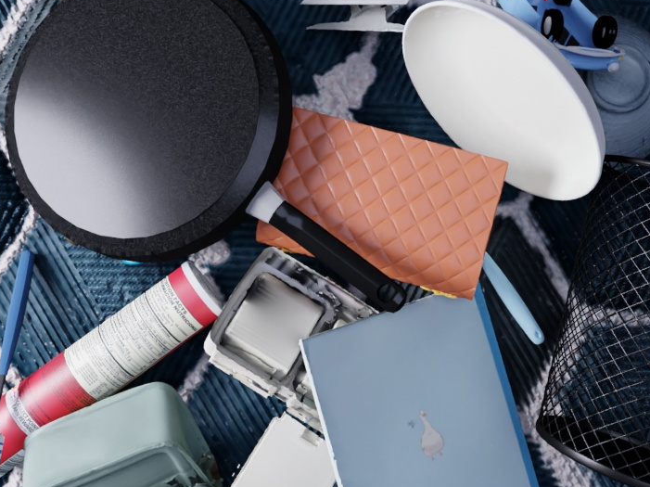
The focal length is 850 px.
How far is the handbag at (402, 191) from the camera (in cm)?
66.4
